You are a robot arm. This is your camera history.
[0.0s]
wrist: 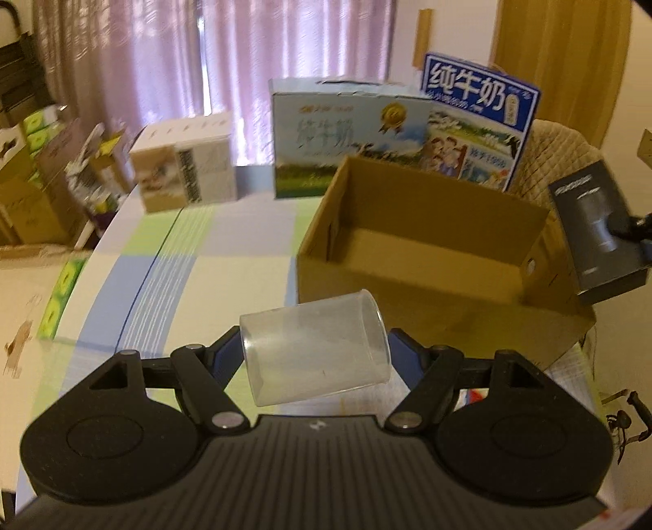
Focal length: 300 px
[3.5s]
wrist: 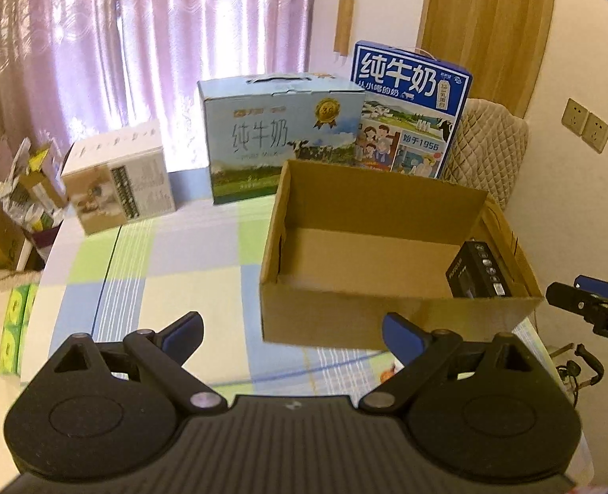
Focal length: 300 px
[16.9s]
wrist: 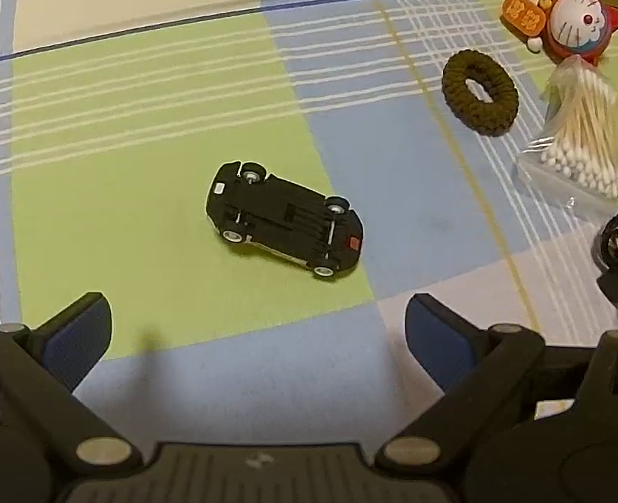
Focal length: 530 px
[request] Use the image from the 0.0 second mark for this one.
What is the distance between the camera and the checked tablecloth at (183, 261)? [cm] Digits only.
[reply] 43.3
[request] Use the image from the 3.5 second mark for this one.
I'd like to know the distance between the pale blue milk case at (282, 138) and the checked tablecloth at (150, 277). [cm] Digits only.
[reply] 30.3
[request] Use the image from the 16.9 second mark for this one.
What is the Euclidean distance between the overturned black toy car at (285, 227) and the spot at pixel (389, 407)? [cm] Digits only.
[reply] 8.5
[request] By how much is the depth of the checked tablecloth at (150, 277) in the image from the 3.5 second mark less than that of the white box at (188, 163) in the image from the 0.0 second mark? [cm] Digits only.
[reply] 6.5
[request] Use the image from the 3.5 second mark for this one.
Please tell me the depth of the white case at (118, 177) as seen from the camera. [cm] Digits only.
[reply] 39.1
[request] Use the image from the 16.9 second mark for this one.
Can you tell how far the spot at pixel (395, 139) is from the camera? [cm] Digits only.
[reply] 25.5
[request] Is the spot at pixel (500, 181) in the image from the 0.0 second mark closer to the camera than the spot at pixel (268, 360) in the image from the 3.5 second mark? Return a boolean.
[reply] False
